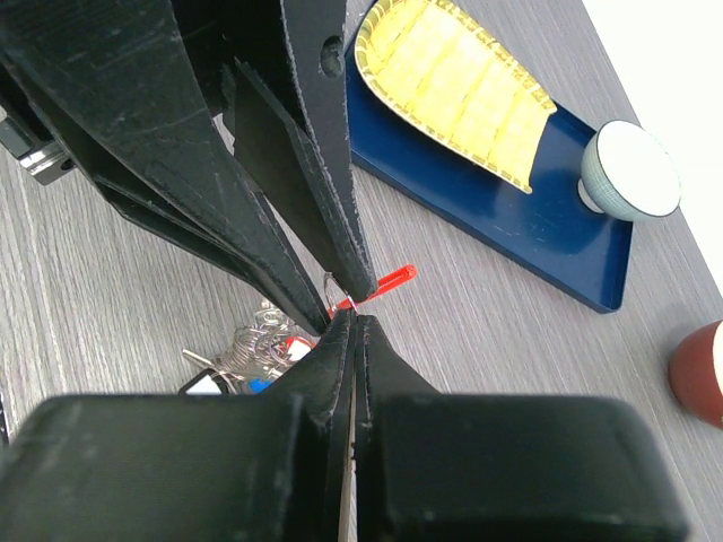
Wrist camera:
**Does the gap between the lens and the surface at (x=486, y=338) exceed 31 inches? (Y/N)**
N.

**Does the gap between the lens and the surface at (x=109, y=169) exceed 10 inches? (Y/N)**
N.

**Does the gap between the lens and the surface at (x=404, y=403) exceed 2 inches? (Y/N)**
N.

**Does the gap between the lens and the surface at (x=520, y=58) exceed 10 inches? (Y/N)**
Y.

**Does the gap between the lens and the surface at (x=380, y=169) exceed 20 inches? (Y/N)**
N.

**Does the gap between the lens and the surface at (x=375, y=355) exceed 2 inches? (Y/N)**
Y.

